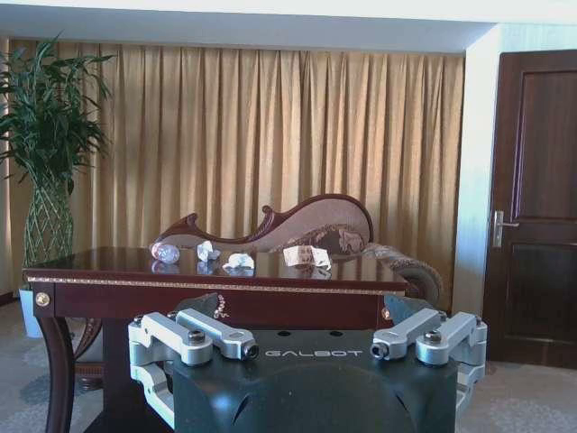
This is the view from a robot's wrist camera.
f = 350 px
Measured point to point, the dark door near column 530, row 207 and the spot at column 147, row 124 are 3.1 m apart.
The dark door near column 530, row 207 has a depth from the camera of 2.3 m.
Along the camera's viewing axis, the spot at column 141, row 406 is 1.5 m out.
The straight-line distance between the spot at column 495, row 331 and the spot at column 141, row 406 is 2.2 m.
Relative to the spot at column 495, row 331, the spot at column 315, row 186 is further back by 0.9 m.
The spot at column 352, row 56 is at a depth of 3.2 m.
